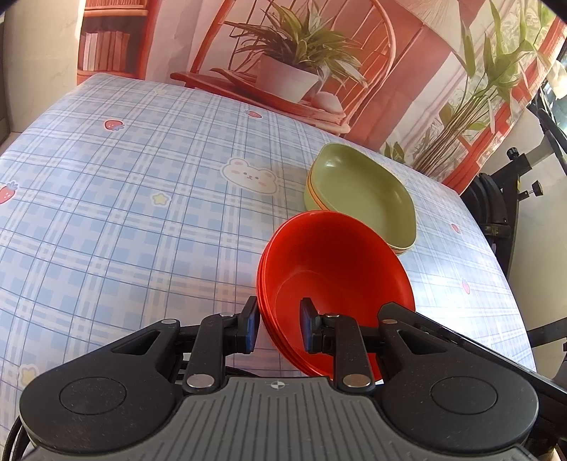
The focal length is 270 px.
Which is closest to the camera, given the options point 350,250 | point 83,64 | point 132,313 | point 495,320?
point 132,313

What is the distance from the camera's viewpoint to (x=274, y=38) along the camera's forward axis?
439 mm

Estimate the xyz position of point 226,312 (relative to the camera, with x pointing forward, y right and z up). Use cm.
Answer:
(18.9, -3.8, -5.4)

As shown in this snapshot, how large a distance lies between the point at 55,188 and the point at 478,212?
113.6cm

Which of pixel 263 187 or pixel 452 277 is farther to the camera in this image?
pixel 452 277

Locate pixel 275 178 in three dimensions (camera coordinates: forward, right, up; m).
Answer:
(0.311, -0.002, 0.073)

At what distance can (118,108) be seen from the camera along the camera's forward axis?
0.286m

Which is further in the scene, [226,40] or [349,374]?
[226,40]

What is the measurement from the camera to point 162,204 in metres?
0.225

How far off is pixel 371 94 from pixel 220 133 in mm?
438

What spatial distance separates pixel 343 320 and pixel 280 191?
223 millimetres

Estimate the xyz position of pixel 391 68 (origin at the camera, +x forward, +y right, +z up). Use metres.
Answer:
(0.486, 0.267, 0.404)

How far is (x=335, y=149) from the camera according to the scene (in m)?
0.323

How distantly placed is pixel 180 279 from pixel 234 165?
16.0cm

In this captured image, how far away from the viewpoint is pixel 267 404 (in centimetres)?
5.1

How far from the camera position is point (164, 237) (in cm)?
20.6

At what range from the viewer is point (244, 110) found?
0.399m

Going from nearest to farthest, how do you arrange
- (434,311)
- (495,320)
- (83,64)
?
(434,311), (495,320), (83,64)

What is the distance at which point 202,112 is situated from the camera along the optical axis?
34.8cm

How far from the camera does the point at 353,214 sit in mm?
308

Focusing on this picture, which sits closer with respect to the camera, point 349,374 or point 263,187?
point 349,374

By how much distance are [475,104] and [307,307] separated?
31.59 inches

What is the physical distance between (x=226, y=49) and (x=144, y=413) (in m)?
0.611
